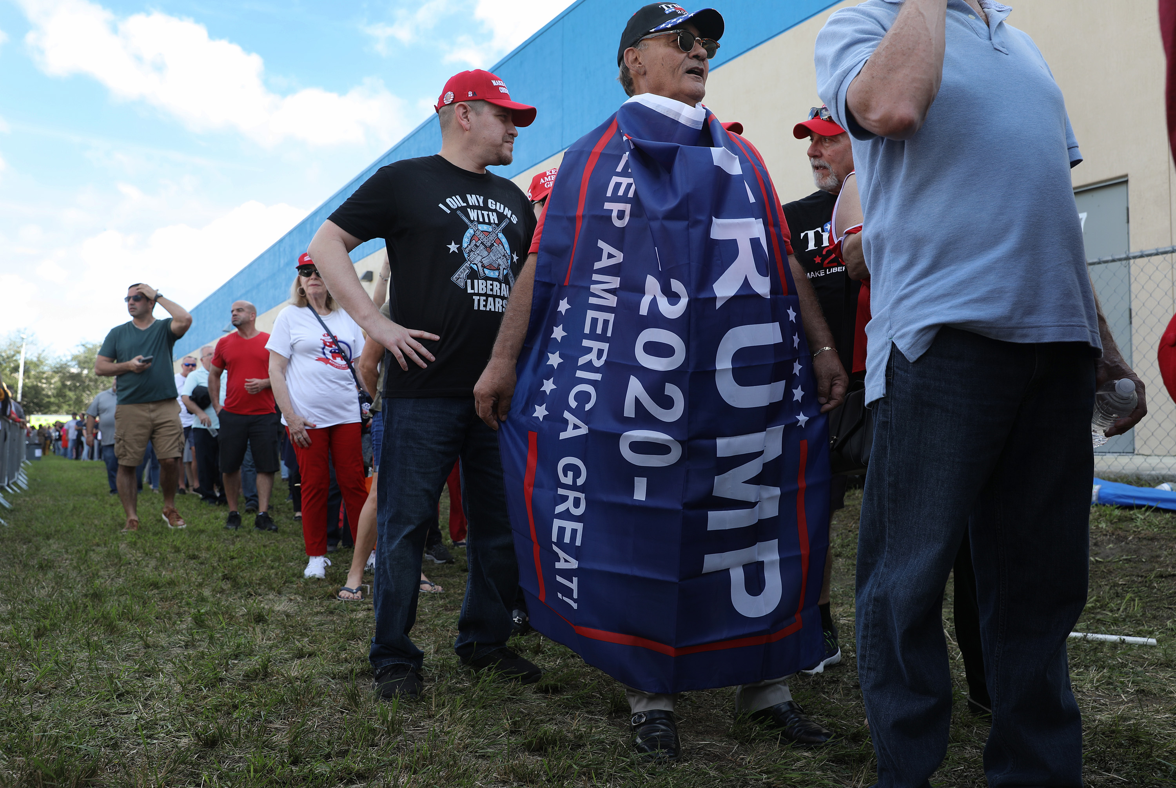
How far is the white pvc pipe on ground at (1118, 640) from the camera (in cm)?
322.9
